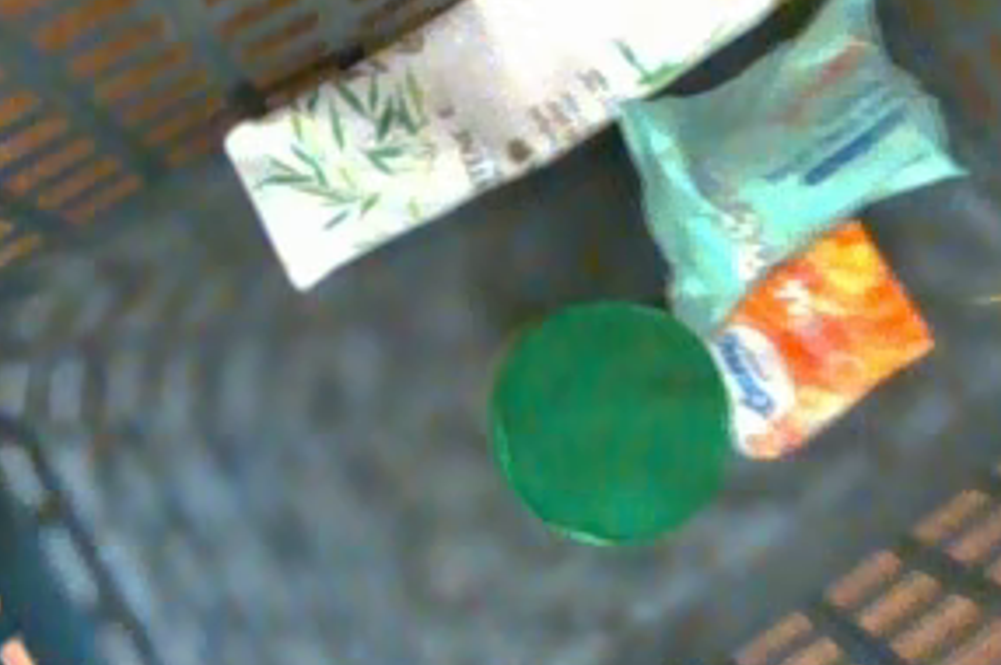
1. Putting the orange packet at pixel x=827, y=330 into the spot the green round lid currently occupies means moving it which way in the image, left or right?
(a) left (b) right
a
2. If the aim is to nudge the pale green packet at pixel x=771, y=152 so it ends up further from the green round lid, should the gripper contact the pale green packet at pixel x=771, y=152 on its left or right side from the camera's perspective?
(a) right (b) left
b
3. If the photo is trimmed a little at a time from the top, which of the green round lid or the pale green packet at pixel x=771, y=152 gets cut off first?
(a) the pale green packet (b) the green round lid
a
